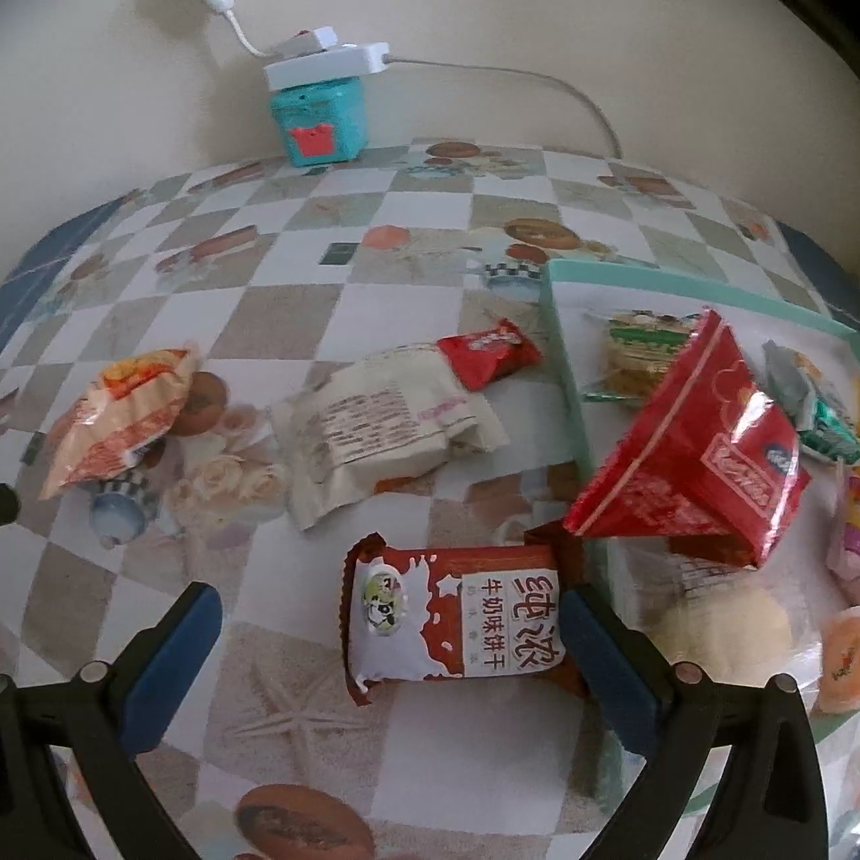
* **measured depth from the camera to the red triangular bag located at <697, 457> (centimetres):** 8.2
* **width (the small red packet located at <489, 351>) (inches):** 0.9
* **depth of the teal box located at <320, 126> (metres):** 0.278
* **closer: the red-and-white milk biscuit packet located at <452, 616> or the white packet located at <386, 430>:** red-and-white milk biscuit packet
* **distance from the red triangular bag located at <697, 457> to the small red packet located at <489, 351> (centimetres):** 10.1
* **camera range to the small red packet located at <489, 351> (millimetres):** 164
